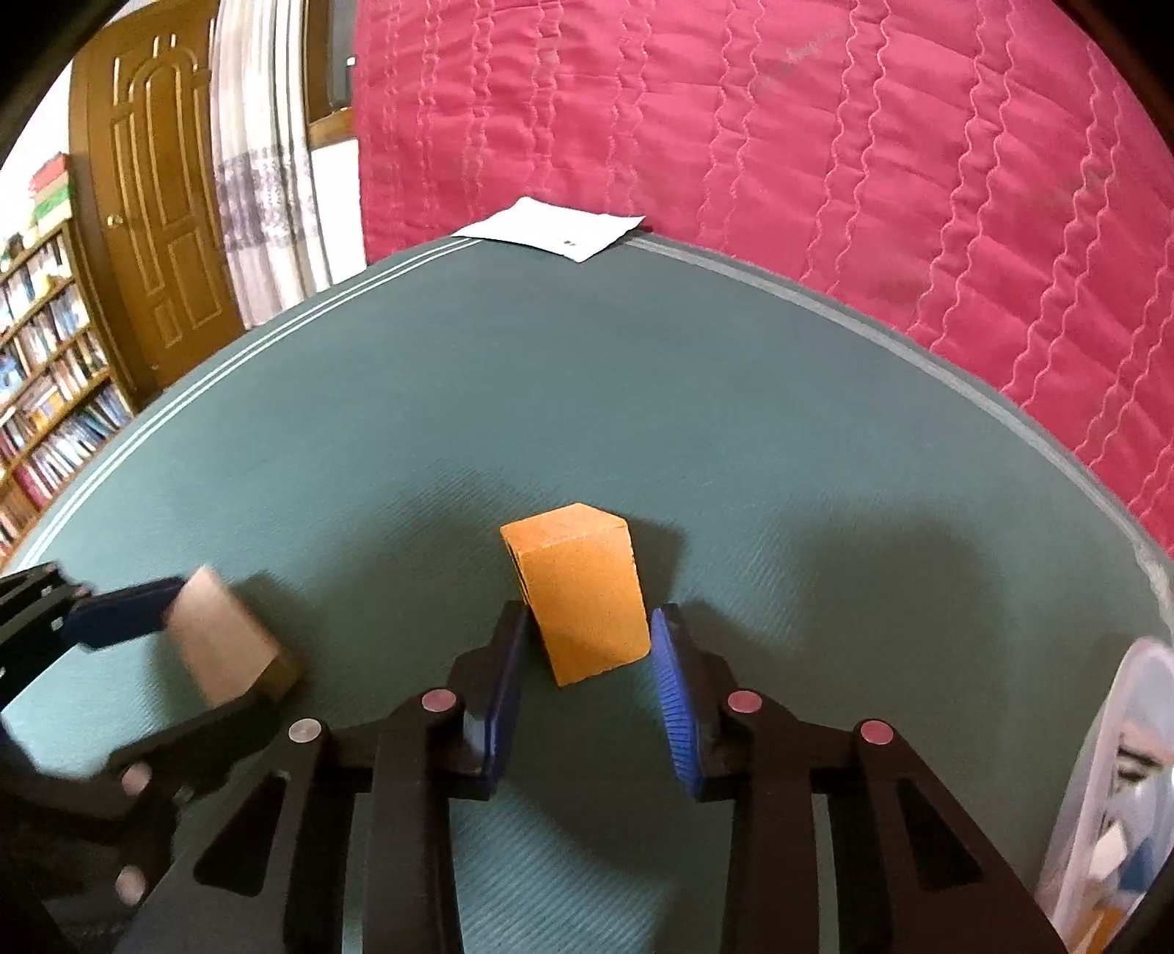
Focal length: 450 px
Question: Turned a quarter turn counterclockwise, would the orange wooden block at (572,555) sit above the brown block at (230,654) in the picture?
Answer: yes

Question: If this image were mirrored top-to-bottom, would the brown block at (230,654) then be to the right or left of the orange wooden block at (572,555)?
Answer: left

